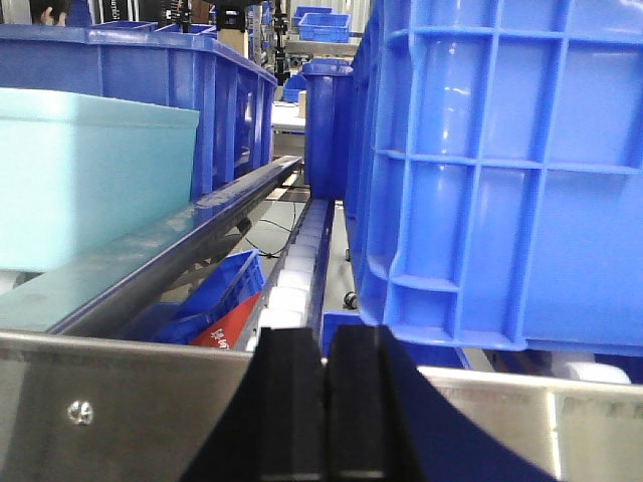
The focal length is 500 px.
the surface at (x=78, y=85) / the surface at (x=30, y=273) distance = 0.24 meters.
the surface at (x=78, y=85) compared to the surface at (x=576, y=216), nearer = The surface at (x=576, y=216).
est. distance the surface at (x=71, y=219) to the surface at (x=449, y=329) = 0.22 meters.
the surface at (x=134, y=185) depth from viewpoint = 0.37 meters.
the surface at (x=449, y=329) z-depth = 0.23 meters.
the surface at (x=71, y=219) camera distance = 0.29 meters.
